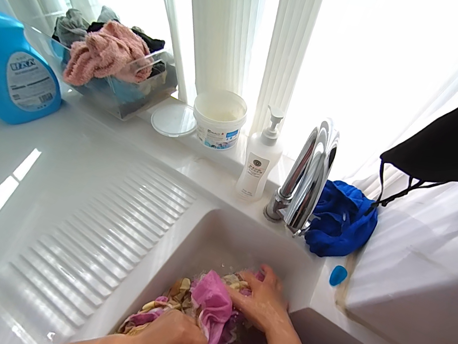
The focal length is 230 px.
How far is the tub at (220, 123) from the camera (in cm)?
54.8
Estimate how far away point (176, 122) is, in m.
0.602
